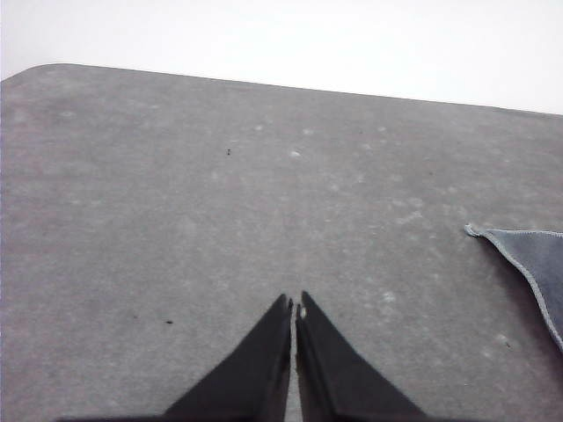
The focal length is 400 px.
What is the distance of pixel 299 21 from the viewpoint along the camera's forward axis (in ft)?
2.045

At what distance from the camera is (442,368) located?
0.245m

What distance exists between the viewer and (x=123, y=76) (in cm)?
65.0

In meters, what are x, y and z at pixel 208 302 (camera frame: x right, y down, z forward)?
(-0.057, 0.062, 0.268)

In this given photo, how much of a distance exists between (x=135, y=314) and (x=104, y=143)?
10.17 inches

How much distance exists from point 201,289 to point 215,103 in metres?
0.383

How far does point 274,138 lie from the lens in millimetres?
509

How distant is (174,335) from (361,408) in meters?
0.198

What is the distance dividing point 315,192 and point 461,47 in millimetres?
416

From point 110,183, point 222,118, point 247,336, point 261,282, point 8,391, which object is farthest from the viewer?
point 222,118

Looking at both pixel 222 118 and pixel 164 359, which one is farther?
pixel 222 118

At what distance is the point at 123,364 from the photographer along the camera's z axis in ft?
0.736

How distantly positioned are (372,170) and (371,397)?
0.403 metres

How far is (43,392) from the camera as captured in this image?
205 mm

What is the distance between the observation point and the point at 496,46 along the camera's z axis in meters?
0.637

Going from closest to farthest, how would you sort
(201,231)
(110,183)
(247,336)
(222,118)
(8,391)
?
1. (247,336)
2. (8,391)
3. (201,231)
4. (110,183)
5. (222,118)

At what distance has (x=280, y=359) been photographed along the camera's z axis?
0.088m

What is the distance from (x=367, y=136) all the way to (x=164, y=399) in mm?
426

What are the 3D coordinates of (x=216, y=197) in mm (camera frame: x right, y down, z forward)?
(-72, -12, 379)

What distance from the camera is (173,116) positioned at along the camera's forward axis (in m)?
0.530

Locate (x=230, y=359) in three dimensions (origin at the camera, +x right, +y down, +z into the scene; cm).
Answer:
(-1.3, 3.2, 8.6)

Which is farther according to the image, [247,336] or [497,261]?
[497,261]

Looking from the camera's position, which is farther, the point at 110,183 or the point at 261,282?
the point at 110,183
